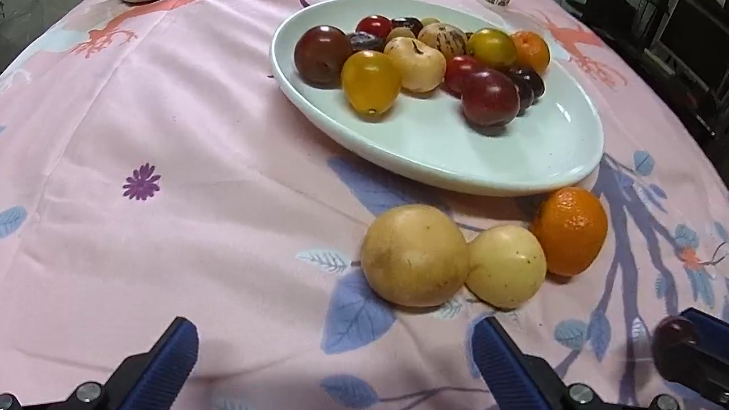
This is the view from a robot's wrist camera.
Between the orange located at (570, 225) and the white oval plate located at (551, 147), the one lying at greater depth is the white oval plate.
The actual distance between the large tan round fruit located at (414, 261) and the orange located at (570, 225) is close to 3 inches.
